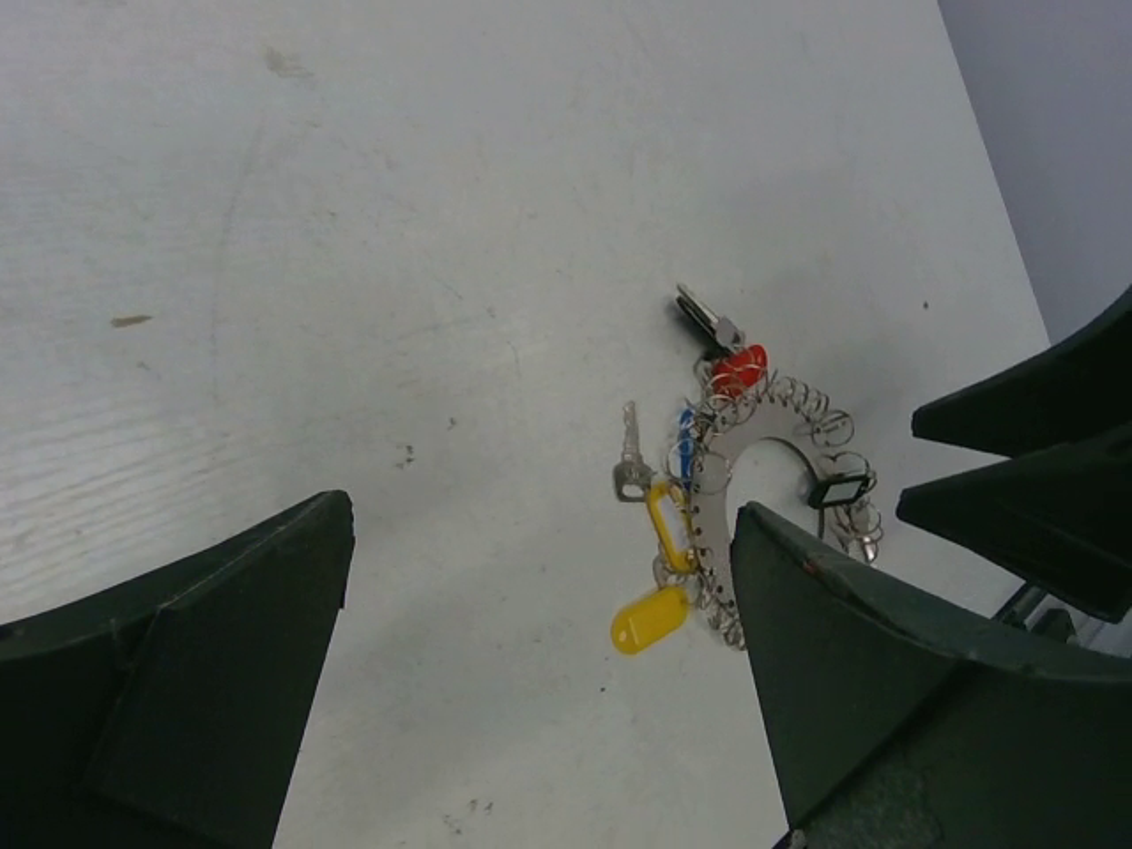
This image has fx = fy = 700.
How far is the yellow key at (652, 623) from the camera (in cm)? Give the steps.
Real span ≈ 2.3 cm
Endpoints: (638, 600), (662, 638)
Apparent span = √((662 - 638)² + (638 - 600)²) = 45 px
Depth = focal length · real span / apparent span = 700 · 2.3 / 45 = 35.8 cm
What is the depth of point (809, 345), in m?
0.45
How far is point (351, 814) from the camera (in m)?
0.26
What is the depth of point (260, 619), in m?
0.11
